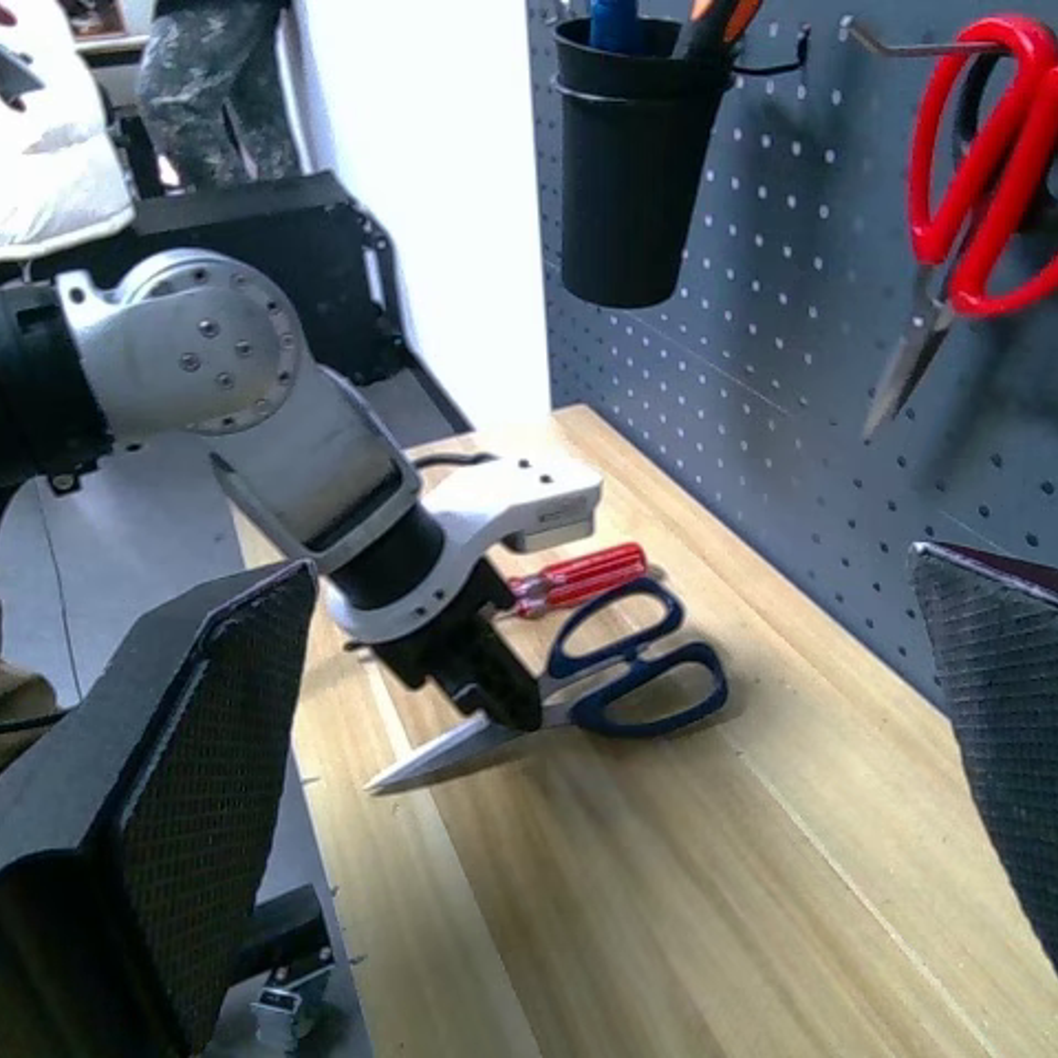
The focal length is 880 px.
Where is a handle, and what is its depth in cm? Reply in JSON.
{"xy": [594, 710], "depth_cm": 42.4}
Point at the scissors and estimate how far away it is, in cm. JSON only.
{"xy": [461, 750], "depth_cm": 40.3}
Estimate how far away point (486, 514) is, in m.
0.35
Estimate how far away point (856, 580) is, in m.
0.46
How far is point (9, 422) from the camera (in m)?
0.26
